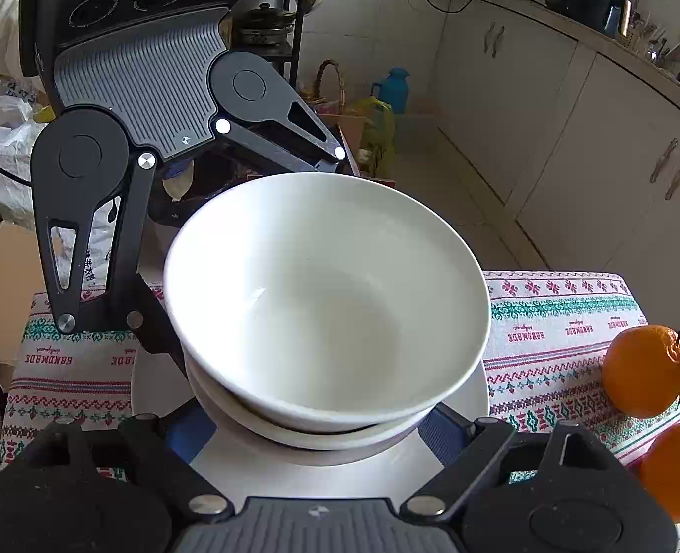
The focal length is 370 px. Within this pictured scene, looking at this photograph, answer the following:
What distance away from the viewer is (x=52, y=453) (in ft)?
0.20

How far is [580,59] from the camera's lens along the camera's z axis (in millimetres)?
773

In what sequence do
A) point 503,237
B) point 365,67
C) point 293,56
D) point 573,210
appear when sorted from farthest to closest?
point 365,67 → point 503,237 → point 293,56 → point 573,210

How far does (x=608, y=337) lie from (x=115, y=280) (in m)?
0.39

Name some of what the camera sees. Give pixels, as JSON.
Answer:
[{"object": "plate", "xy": [465, 414]}]

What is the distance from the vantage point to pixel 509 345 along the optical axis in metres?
0.26

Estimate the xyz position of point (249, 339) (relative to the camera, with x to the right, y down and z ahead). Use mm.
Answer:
(-35, 24, 139)

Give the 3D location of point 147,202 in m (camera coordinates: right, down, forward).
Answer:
(-0.074, -0.030, 0.129)

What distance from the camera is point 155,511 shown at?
0.151 ft

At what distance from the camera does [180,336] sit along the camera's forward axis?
8.5cm

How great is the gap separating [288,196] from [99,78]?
9.6cm

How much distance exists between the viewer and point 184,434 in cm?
9.9

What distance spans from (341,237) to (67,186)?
0.11 meters

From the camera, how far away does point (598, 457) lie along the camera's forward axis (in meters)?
0.06

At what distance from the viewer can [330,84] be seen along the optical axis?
59.13 inches

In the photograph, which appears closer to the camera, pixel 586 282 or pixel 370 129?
pixel 586 282

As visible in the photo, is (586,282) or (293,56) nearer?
(586,282)

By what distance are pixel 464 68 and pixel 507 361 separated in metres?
1.50
